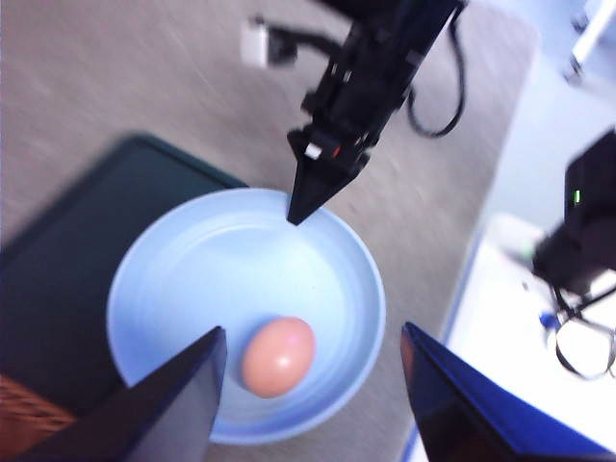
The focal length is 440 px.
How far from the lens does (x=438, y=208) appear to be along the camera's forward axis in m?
0.502

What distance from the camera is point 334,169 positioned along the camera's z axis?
0.330 meters

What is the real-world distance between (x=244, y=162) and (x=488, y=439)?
17.77 inches

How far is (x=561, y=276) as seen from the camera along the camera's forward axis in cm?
43.2

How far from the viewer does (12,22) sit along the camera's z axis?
576mm

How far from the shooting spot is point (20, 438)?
0.294 m

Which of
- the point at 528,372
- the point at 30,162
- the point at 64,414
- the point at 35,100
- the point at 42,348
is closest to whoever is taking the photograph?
the point at 64,414

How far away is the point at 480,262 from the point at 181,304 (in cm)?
30.7

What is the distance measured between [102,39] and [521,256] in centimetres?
58.7

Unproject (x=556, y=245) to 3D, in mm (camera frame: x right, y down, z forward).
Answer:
(225, 15, 419)

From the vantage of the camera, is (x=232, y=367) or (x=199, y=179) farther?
(x=199, y=179)

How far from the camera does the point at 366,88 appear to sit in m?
0.295

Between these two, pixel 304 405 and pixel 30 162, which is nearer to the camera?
pixel 304 405

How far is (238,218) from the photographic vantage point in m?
0.366

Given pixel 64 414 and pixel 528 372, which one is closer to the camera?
pixel 64 414

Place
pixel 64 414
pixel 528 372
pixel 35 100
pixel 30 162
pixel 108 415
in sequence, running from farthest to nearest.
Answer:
pixel 35 100, pixel 30 162, pixel 528 372, pixel 64 414, pixel 108 415

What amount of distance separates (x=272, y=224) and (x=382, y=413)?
0.183 metres

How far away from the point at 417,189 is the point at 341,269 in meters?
0.194

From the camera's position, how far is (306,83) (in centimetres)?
59.0

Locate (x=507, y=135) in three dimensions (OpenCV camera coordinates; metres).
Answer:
(0.252, -0.128, 0.591)

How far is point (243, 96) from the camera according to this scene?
55.8cm

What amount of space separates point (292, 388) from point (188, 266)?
12.7cm

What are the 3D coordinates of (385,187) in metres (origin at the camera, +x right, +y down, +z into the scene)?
(0.076, -0.050, 0.509)
